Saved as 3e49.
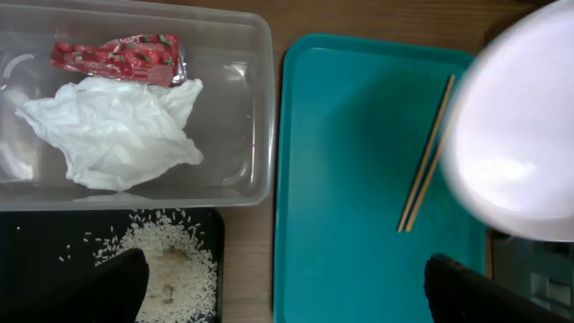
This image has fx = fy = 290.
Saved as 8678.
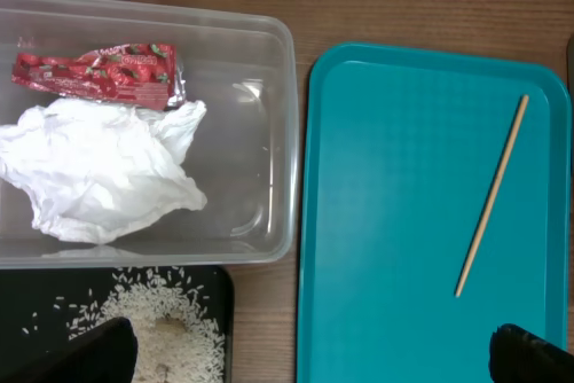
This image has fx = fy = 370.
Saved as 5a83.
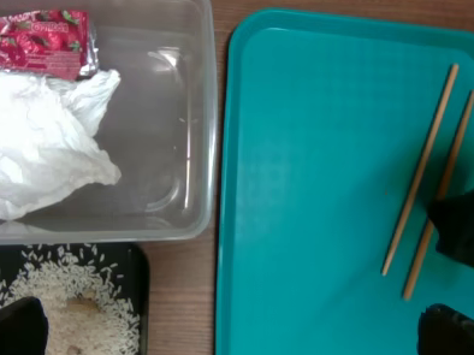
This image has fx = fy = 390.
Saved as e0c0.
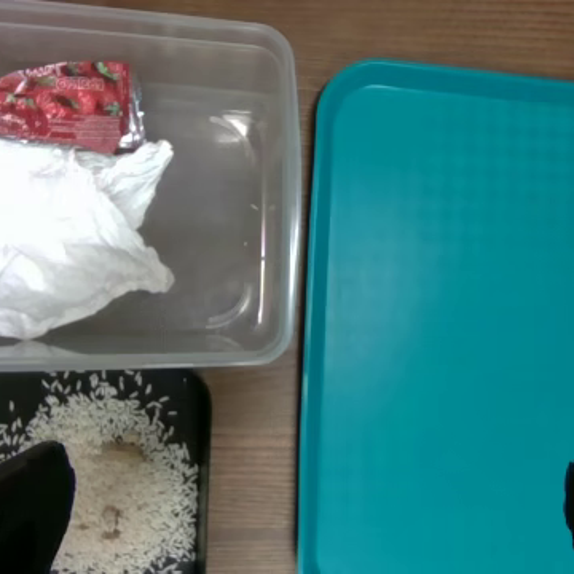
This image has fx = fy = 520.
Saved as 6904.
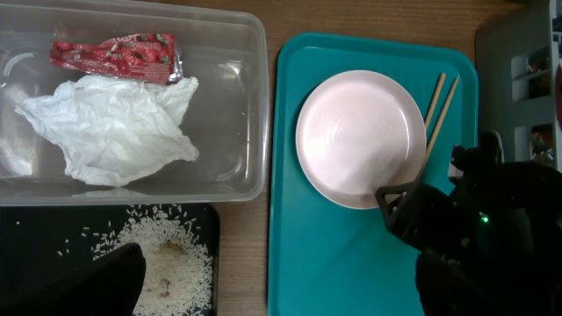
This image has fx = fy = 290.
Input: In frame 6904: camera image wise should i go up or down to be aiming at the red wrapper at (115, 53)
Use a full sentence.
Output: In the camera picture, the vertical way to aim at the red wrapper at (115, 53) is up.
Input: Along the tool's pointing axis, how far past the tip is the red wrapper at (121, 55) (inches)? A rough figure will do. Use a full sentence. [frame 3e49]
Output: The approach depth from the fingertips to the red wrapper at (121, 55) is about 10 in.
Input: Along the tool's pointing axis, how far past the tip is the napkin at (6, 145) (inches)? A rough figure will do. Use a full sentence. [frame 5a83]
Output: The napkin at (6, 145) lies ahead of the gripper tips, along the gripper axis, by 9 in.
